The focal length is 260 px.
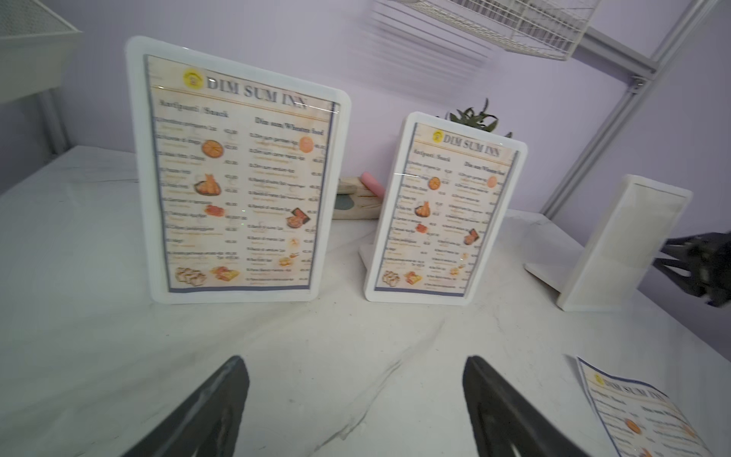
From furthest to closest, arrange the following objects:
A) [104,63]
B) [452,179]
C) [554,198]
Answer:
[554,198] > [104,63] > [452,179]

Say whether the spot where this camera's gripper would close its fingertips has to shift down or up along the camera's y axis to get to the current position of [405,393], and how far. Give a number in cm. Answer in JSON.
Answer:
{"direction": "down", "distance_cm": 10.8}

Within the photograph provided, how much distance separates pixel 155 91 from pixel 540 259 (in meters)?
0.680

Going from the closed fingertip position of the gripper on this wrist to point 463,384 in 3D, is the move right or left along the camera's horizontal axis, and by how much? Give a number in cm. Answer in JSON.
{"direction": "right", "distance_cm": 4.0}

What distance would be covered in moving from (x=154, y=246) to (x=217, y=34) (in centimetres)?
36.3

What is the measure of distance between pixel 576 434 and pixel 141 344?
442mm

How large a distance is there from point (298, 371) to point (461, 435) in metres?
0.165

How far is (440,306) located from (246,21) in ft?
1.703

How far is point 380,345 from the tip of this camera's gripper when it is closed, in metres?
0.214

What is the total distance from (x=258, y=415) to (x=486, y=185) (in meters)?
0.327

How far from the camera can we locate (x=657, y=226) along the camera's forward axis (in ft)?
1.374

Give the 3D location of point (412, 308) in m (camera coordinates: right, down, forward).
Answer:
(0.071, 0.106, 0.349)

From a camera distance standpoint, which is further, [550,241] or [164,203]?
[550,241]

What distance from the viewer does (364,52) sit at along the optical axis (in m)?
0.478

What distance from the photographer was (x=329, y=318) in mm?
301

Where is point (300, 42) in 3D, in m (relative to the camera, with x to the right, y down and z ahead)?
(-0.103, -0.300, 0.447)

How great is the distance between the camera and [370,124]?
55.3 cm

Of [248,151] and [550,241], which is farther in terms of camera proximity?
[550,241]

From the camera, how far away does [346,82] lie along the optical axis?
49.9 cm

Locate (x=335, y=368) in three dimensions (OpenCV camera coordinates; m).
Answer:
(-0.024, 0.135, 0.258)

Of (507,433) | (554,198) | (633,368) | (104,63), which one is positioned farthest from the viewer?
(554,198)

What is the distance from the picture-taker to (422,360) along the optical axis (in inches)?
11.47

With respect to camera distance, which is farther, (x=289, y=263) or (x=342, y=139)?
(x=289, y=263)

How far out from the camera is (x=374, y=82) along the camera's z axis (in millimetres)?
509

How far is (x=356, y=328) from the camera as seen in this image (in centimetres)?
30.1

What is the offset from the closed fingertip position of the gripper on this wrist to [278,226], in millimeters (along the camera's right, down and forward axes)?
(-83, -50, 165)

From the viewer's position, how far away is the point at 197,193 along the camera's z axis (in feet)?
0.744
